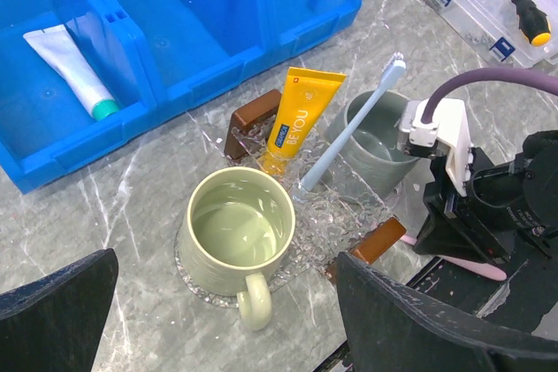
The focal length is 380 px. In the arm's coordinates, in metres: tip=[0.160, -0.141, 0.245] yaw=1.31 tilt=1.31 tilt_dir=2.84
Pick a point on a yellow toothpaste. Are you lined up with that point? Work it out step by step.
Yellow toothpaste: pixel (301, 111)
Where the gripper would land if lowered straight down: (194, 334)
Gap right in the image: about 0.074 m
Gap up in the image: about 0.167 m
Image right, in the arm's axes = (cos(yaw), sin(yaw)) = (cos(1.31), sin(1.31)) = (0.258, 0.966)
Image up, in the arm's axes = (-sin(yaw), cos(yaw)) = (-0.966, 0.258)
Move = gap right * image right + gap up * image up = 0.074 * (0.258, 0.966) + 0.167 * (-0.966, 0.258) = (-0.142, 0.115) m
New position = tip + move = (0.160, -0.141) + (-0.142, 0.115) = (0.018, -0.026) m
Length of the move = sqrt((-0.142)^2 + 0.115^2) = 0.183 m
Lined up (within 0.02 m)? 0.183 >= 0.02, so no
